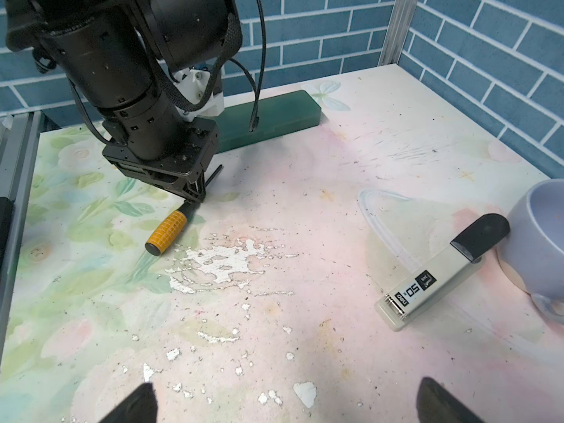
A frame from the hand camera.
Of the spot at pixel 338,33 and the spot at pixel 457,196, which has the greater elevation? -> The spot at pixel 338,33
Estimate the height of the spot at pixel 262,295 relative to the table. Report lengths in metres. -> 0.000 m
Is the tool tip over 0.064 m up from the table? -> Yep
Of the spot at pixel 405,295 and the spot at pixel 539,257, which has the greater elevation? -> The spot at pixel 539,257
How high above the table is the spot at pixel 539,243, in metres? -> 0.071 m
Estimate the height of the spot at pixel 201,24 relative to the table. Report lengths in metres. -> 0.195 m
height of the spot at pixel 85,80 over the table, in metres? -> 0.168 m
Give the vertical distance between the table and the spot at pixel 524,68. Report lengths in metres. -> 0.079 m
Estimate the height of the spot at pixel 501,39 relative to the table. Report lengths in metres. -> 0.097 m
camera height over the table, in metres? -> 0.259 m
